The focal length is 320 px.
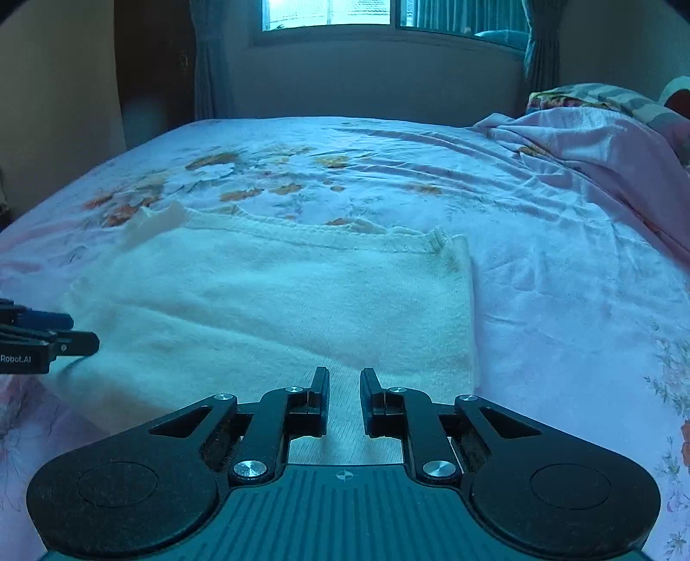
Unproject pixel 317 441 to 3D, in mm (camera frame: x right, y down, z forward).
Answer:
(-14, 75, 156)

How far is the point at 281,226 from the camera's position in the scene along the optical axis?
348 millimetres

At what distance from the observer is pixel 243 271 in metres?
0.282

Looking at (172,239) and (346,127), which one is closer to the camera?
(172,239)

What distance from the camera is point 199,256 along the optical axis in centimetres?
29.7

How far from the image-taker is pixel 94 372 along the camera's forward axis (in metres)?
0.180

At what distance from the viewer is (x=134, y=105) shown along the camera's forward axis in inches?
69.94

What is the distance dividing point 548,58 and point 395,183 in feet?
5.127

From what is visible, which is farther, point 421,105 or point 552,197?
point 421,105

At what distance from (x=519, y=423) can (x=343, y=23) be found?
2107mm

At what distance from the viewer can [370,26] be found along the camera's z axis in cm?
129.0

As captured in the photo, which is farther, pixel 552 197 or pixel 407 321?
pixel 552 197

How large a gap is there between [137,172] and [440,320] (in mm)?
754

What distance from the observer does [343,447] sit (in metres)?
0.153

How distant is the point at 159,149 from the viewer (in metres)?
0.788

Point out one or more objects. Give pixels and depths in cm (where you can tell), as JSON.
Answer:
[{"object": "bright window", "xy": [327, 13]}, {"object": "rumpled pink blanket", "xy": [594, 143], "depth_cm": 45.6}, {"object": "wide bed", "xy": [538, 302], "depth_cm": 25.0}]

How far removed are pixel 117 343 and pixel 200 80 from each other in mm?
2004

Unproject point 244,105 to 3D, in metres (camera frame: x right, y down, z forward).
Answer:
(-0.621, -1.189, 1.665)
